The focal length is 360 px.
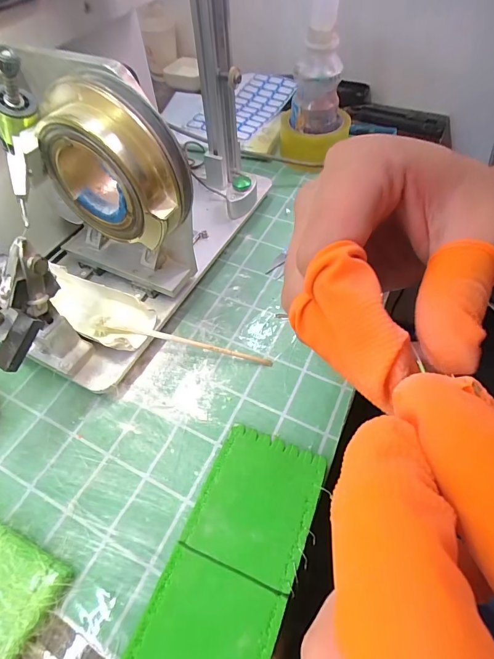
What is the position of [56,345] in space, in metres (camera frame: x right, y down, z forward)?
(-0.162, 0.013, 0.307)

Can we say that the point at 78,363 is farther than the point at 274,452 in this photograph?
Yes

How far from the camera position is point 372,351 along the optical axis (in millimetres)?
103

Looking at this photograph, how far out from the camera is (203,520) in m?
0.255

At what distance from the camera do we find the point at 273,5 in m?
0.460

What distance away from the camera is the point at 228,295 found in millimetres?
394

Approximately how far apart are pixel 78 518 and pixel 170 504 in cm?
6.8

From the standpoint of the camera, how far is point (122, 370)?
32.1 centimetres

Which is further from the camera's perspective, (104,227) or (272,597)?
(104,227)

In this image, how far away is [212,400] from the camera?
12.69 inches

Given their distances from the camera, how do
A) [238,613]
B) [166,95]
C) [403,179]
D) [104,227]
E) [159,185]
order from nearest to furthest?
[403,179] → [238,613] → [159,185] → [104,227] → [166,95]

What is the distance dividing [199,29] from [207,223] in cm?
18.4

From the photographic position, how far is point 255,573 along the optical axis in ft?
0.773

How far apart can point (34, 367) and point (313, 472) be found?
276mm

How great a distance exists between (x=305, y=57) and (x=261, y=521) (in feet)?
1.646

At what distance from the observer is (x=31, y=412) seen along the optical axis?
1.060 feet

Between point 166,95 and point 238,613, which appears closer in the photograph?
point 238,613

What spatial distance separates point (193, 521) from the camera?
0.255 m

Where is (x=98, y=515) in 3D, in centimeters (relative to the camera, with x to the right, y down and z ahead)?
(-11.1, 13.9, 26.9)

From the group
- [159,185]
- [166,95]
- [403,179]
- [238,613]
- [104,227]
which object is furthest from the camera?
[166,95]

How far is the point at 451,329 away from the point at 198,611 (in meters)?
0.233

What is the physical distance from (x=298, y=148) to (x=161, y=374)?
36.4 cm

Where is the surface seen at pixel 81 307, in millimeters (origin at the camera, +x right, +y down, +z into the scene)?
(-166, -22, 362)
